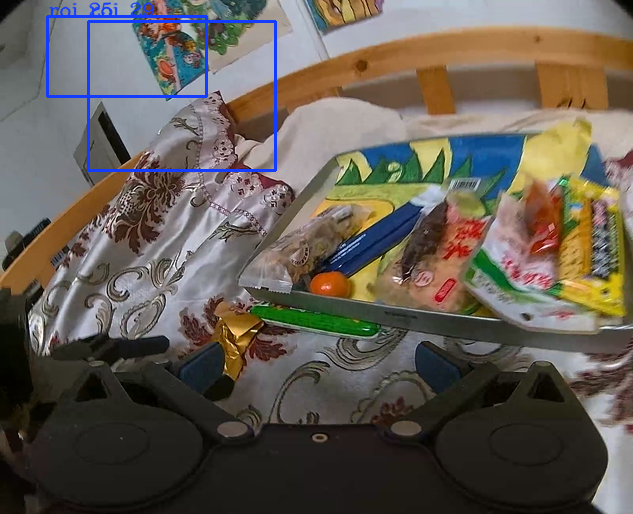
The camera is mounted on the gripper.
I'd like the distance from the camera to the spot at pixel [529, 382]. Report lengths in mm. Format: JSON {"answer_mm": 65}
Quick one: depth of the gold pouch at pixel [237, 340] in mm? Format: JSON {"answer_mm": 277}
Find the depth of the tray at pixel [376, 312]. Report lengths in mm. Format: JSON {"answer_mm": 210}
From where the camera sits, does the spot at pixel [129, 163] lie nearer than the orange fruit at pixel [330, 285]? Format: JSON {"answer": false}
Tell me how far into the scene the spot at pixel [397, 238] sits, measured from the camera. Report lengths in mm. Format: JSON {"answer_mm": 276}
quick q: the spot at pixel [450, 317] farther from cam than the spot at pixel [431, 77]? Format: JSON {"answer": false}
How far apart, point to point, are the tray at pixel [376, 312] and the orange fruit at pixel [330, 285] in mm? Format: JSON {"answer_mm": 49}
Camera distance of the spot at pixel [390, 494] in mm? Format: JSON {"answer_mm": 38}
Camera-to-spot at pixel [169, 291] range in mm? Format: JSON {"answer_mm": 309}
